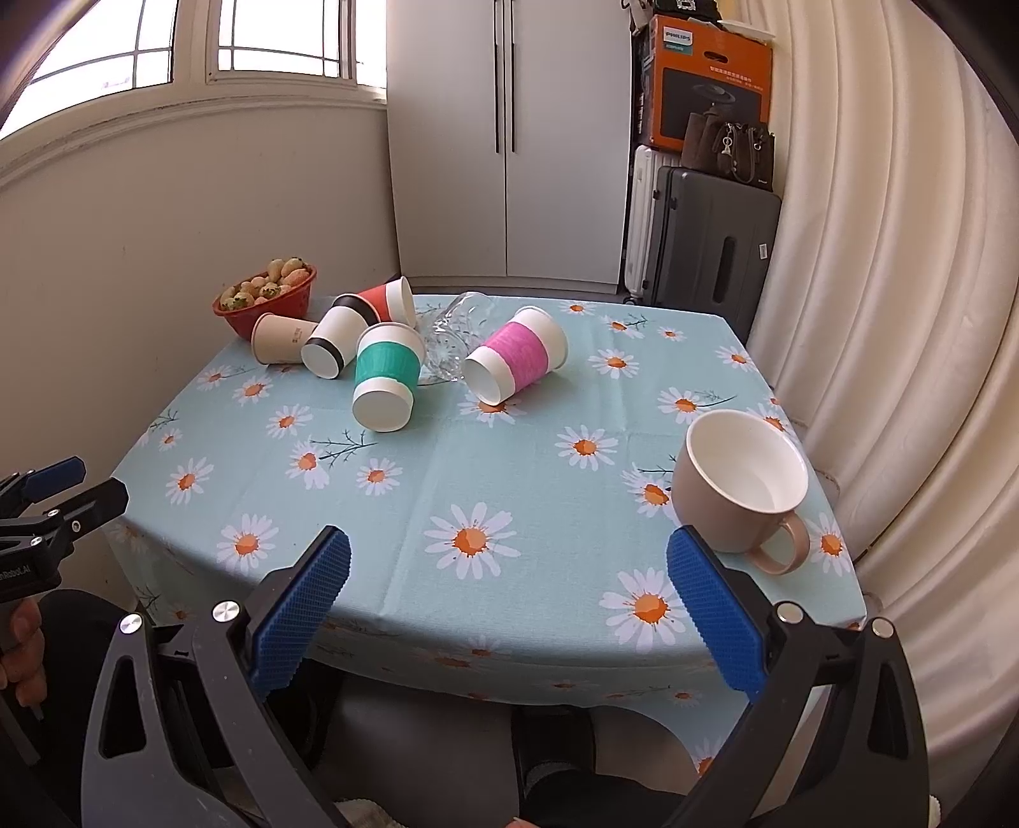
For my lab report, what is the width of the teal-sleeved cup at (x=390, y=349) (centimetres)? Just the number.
5.9
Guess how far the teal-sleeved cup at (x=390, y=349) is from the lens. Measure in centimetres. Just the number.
35.8
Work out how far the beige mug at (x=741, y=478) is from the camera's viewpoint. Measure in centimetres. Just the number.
27.7
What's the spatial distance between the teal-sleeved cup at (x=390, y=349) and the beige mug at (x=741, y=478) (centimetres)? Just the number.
33.3
